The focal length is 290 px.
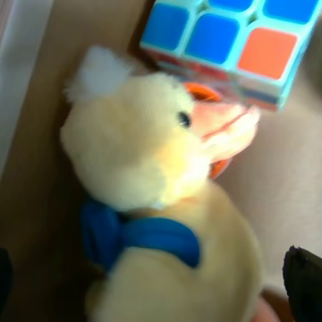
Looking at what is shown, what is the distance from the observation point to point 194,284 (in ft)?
0.281

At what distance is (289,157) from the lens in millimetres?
147

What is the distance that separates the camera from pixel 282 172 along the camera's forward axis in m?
0.148

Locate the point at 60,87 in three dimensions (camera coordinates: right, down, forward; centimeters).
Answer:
(-3.5, -2.6, 10.0)

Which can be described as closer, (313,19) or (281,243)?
(313,19)

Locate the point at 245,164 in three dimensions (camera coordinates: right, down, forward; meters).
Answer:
(0.043, 0.002, 0.153)

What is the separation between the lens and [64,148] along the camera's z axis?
3.96 inches

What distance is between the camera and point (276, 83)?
0.317 feet

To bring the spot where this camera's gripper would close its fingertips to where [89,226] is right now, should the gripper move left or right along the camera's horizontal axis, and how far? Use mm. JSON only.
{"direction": "left", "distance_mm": 17}

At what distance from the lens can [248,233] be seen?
0.099 meters

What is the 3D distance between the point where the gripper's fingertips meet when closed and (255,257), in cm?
3.7

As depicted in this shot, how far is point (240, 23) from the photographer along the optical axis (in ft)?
0.330

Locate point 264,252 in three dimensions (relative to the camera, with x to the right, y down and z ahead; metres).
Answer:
(0.052, 0.047, 0.151)

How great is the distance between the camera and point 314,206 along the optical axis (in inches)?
5.66

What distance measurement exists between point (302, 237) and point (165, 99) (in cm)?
10.2

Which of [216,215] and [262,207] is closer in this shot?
[216,215]

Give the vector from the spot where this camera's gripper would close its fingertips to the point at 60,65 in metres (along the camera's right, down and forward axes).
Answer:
(-0.028, -0.067, 0.004)

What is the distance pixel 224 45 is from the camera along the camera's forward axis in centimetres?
10.2

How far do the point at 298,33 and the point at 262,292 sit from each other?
122 millimetres

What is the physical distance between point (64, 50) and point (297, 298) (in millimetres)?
109

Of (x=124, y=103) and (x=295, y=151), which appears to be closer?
(x=124, y=103)

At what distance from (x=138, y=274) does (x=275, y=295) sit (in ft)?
0.322

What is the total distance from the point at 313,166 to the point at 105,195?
0.344 feet

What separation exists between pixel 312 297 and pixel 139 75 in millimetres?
85
